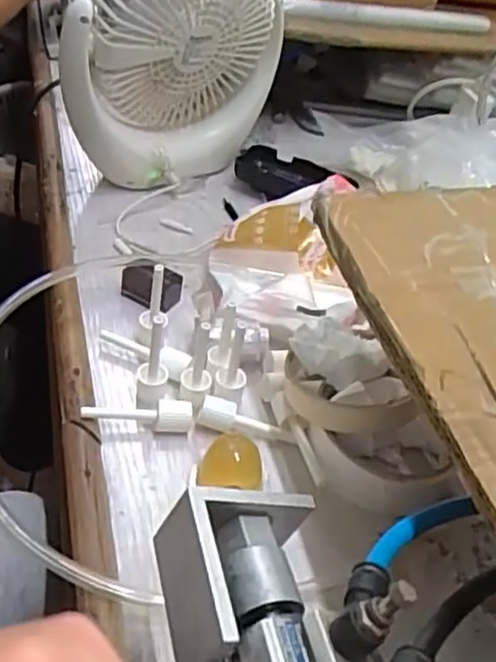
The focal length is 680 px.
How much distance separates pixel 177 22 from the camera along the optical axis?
0.521 meters

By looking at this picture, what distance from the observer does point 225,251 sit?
0.509 metres

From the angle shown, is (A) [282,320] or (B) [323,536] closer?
(B) [323,536]

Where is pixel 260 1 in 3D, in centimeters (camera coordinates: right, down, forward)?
(1.1, -27.5, 55.0)

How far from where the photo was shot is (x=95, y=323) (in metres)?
0.472

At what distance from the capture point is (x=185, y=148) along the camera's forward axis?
24.54 inches

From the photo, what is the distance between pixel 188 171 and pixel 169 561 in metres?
0.430

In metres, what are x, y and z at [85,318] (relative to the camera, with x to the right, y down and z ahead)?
(-0.113, -0.009, 0.470)

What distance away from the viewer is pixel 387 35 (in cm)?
68.0

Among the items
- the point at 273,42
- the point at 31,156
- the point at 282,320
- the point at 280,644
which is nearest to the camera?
the point at 280,644

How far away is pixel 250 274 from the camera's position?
0.507m

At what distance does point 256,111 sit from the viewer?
0.633 meters

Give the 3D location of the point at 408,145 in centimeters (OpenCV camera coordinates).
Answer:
(15.3, -17.7, 64.8)

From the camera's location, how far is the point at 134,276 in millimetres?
489

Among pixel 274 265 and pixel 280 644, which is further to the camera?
pixel 274 265

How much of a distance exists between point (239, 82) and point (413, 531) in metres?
0.454

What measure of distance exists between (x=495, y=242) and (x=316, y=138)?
42.9 cm

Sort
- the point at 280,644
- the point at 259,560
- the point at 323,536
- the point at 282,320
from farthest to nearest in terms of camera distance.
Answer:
the point at 282,320 > the point at 323,536 > the point at 259,560 > the point at 280,644

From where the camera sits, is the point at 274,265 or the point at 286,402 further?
the point at 274,265

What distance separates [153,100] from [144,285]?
0.185m

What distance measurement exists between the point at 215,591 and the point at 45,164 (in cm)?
47.0

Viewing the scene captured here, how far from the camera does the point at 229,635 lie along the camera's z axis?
0.784ft

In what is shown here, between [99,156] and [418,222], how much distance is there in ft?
1.076
